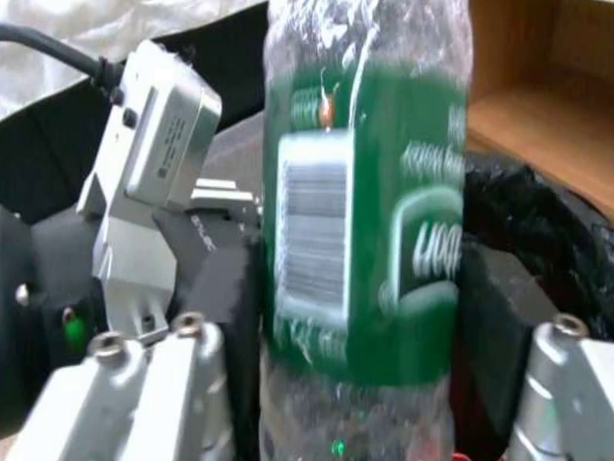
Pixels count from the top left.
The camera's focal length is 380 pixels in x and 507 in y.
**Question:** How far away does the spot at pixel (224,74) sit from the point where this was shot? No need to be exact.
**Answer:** about 64cm

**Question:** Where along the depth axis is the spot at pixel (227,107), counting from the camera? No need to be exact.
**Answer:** about 66cm

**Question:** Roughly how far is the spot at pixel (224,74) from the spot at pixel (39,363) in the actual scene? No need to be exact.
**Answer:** about 53cm

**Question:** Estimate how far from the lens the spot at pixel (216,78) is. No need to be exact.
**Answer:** about 63cm

